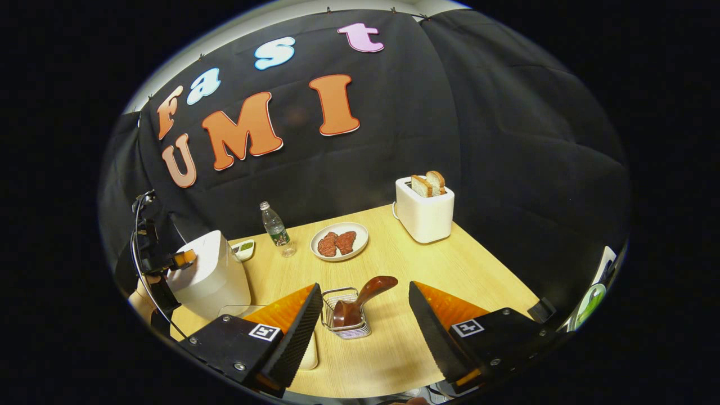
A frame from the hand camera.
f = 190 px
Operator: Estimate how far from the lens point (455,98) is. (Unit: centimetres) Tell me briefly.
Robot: Roughly 60.0 centimeters.
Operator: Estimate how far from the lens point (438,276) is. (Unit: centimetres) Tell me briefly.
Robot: Roughly 38.1 centimeters.
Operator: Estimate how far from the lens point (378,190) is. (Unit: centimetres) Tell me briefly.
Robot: Roughly 80.1 centimeters.
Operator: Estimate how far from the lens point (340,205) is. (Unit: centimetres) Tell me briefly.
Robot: Roughly 81.0 centimeters.
